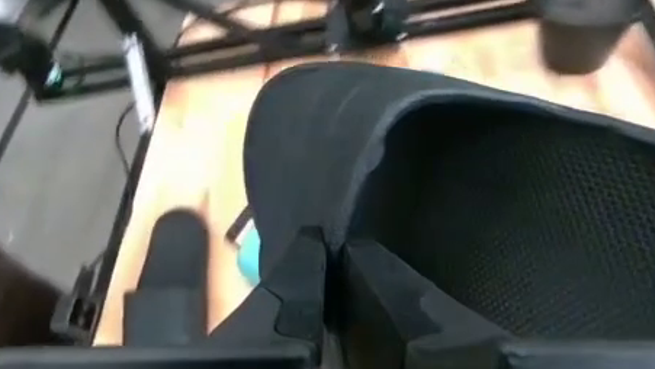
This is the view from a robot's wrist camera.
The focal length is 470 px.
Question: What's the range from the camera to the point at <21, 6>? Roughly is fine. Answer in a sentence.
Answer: It's about 120 in away.

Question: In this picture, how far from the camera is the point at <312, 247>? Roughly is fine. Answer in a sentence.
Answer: It's 4 in away.

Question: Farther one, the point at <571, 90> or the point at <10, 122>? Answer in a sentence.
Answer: The point at <10, 122> is further.

